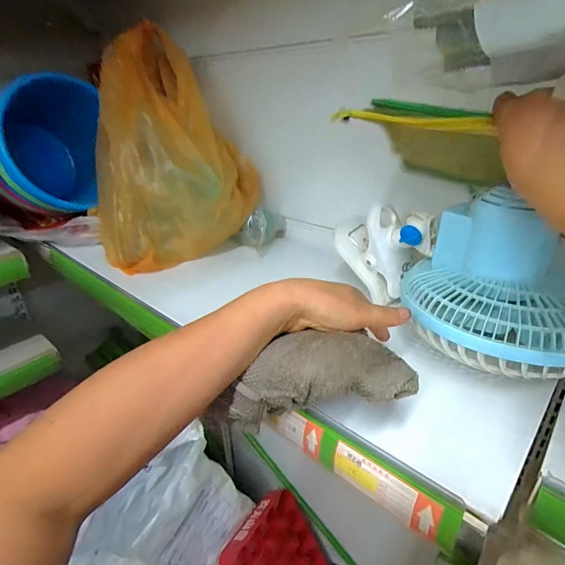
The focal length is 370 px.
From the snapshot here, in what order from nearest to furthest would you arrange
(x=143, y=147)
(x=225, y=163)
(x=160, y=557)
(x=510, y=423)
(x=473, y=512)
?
1. (x=473, y=512)
2. (x=510, y=423)
3. (x=143, y=147)
4. (x=225, y=163)
5. (x=160, y=557)

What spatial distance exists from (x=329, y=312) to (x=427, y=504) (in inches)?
6.39

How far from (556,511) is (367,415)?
0.15m

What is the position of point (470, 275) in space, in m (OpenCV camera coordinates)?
(0.195, -0.007, 0.383)

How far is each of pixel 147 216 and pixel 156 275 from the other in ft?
0.40

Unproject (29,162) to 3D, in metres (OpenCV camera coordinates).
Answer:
(-0.458, -0.217, 0.696)

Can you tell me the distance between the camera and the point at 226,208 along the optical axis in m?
0.66

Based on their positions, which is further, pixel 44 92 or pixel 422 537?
pixel 422 537

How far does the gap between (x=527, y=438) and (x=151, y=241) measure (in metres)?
0.56

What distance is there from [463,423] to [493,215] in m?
0.20

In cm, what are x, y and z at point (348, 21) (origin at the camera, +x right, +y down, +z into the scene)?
(19.8, -77.8, 111.6)

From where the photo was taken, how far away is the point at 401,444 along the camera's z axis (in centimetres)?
32.0

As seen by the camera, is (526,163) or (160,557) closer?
(526,163)

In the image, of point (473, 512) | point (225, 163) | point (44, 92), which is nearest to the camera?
point (473, 512)

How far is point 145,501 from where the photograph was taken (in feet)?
3.57

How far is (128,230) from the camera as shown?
63.3cm

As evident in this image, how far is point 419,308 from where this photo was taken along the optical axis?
15.24 inches

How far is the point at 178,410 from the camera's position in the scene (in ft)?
0.86

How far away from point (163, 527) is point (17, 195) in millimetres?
764

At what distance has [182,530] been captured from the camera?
0.94 metres

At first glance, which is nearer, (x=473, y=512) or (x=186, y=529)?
(x=473, y=512)

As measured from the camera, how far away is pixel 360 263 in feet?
1.76

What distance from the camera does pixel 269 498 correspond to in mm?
1151
